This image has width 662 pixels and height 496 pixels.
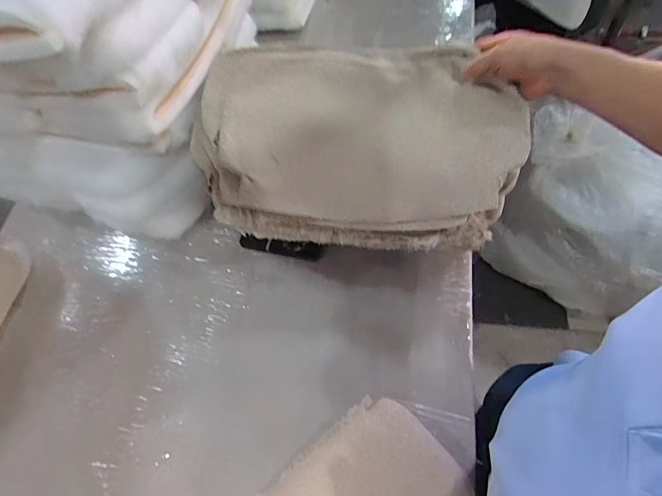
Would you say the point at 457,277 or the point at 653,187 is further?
the point at 653,187

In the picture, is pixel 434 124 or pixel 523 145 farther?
pixel 434 124

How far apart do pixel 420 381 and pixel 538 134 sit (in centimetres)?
79.6

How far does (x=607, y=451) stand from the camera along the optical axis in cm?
23.3

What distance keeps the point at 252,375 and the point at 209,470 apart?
0.156 metres

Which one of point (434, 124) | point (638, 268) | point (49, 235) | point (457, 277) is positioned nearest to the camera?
point (434, 124)

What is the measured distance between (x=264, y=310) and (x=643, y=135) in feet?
1.995

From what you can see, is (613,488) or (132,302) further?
(132,302)

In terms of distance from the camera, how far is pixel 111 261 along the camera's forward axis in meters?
0.779

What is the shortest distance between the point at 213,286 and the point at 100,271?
0.819ft

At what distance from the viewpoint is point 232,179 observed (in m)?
0.557

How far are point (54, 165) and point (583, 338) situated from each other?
5.005 ft

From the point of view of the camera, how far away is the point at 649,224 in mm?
887

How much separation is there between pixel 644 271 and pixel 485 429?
63.9 cm

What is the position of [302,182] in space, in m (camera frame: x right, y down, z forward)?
(-0.042, -0.099, 0.571)

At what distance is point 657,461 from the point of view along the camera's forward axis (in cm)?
19.9

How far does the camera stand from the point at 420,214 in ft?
1.781

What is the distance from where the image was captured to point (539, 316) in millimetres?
1342

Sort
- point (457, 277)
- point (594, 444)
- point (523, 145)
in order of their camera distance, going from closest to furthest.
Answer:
point (594, 444) → point (523, 145) → point (457, 277)

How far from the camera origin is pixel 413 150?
22.34 inches

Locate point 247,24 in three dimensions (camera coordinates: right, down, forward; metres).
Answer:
(-0.163, -0.440, 0.745)

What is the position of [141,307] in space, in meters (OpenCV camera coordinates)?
(-0.366, 0.116, 0.734)

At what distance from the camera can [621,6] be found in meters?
1.338
